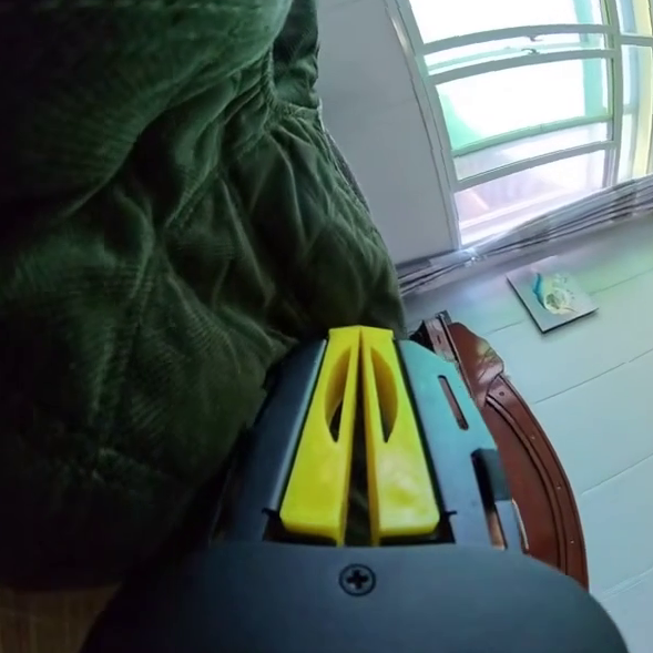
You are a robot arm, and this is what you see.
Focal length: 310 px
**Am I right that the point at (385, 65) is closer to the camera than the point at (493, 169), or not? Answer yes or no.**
Yes

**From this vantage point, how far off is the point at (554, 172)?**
Approximately 1.96 meters

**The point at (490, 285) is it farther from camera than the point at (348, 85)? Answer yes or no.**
Yes

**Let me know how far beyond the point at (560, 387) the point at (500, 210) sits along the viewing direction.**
Approximately 0.57 meters

